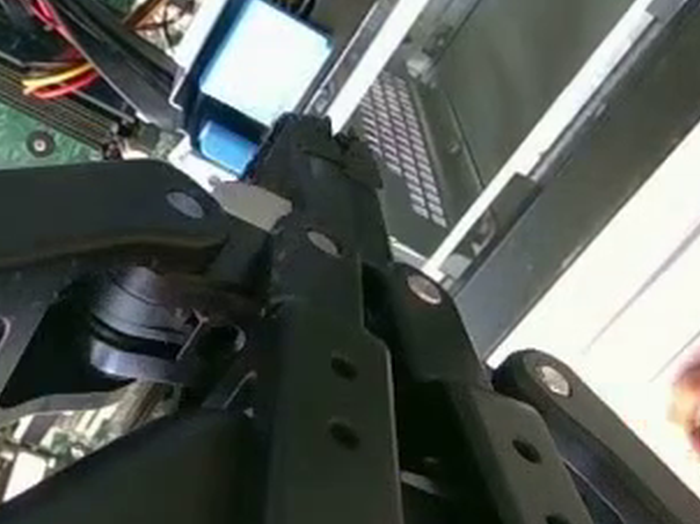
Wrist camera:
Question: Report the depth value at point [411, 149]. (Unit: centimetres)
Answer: I'd say 30.1 centimetres.

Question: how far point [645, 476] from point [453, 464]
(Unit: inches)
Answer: roughly 1.1 inches

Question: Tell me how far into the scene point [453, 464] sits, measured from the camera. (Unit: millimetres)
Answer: That's 98 millimetres.

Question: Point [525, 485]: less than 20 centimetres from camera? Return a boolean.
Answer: true

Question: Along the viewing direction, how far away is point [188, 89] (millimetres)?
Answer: Its depth is about 225 millimetres.

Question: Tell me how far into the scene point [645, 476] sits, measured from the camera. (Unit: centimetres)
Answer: It's roughly 11.1 centimetres from the lens.

